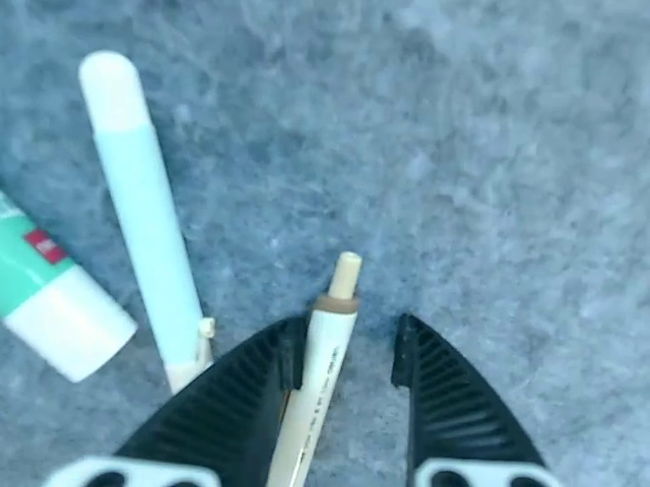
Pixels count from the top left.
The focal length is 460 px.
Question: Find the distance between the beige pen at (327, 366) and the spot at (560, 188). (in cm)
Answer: 7.2 cm

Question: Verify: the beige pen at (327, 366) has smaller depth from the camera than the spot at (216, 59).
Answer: No

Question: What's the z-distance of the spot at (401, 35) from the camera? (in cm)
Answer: 9.3 cm

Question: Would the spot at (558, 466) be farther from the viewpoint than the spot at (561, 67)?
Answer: Yes

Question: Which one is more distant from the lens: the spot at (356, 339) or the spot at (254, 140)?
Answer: The spot at (356, 339)

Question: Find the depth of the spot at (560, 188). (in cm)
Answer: 10.4 cm

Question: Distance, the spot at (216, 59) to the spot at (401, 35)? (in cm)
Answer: 3.9 cm

